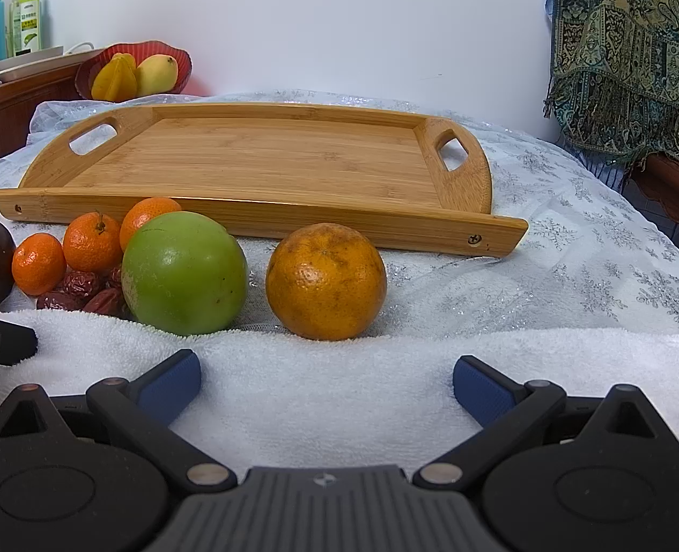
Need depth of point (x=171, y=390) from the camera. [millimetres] Somewhere near 108mm.
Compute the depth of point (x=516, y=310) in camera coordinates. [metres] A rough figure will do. I'd say 0.20m.
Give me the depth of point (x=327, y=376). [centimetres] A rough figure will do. 15cm, roughly.
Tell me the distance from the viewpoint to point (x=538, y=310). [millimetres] Around 199mm.
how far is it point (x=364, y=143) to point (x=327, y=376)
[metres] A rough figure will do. About 0.27m.
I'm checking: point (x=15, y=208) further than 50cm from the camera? no
